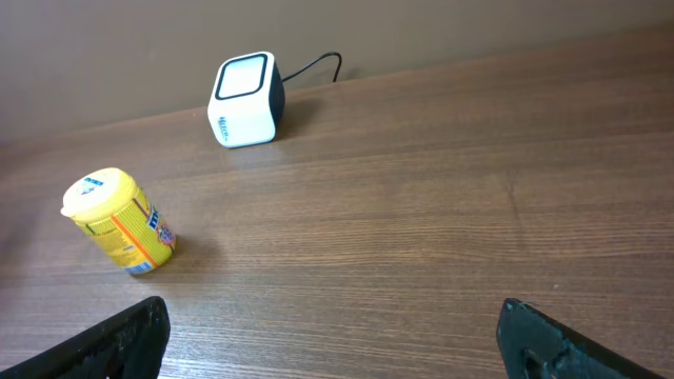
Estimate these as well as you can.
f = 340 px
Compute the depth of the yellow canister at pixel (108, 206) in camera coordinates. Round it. 28 cm
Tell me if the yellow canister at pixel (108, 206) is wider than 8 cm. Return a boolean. false
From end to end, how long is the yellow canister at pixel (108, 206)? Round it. 10 cm
